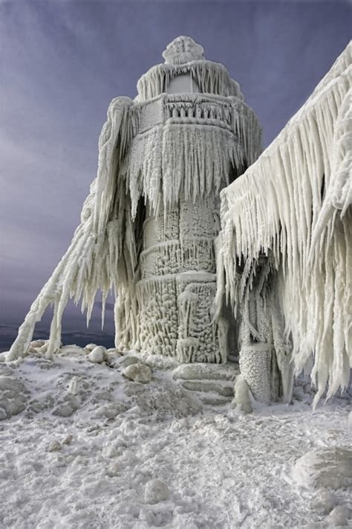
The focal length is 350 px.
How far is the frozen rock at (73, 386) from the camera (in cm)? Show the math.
Opposite edges: (75, 376), (72, 394)
Physical span ~ 32.3 cm
Span in the image = sqrt((75 - 72)**2 + (394 - 376)**2) = 18 px
Distance = focal length * physical span / span in the image = 350 * 32.3 / 18 = 628.1 cm
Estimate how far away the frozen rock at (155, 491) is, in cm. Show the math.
Opposite edges: (144, 491), (169, 491)
Physical span ~ 23.2 cm
Span in the image = 169 - 144 = 25 px
Distance = focal length * physical span / span in the image = 350 * 23.2 / 25 = 324.8 cm
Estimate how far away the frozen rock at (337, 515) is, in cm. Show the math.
Opposite edges: (325, 521), (351, 520)
Physical span ~ 20.5 cm
Span in the image = sqrt((351 - 325)**2 + (521 - 520)**2) = 26 px
Distance = focal length * physical span / span in the image = 350 * 20.5 / 26 = 276.0 cm
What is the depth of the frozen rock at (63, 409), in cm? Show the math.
Opposite edges: (53, 413), (74, 408)
Physical span ~ 34.6 cm
Span in the image = sqrt((74 - 53)**2 + (413 - 408)**2) = 22 px
Distance = focal length * physical span / span in the image = 350 * 34.6 / 22 = 550.5 cm
